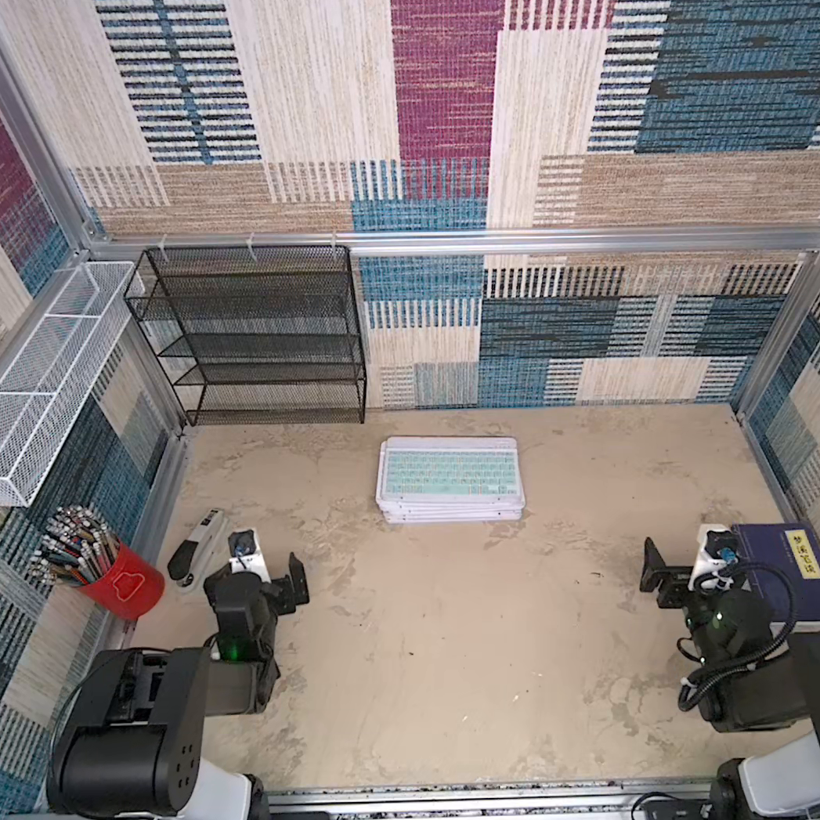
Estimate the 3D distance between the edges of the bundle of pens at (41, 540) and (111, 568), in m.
0.10
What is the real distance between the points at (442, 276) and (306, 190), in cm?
26.1
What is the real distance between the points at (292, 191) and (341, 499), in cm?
51.6
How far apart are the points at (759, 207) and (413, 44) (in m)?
0.59
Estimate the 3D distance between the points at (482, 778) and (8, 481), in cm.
67.9
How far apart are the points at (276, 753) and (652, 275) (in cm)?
97.4
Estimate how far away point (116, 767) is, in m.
0.44
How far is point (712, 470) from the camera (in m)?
1.16
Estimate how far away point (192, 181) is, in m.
0.89
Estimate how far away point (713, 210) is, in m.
0.94
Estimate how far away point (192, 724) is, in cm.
47.8
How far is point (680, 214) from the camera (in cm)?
94.8
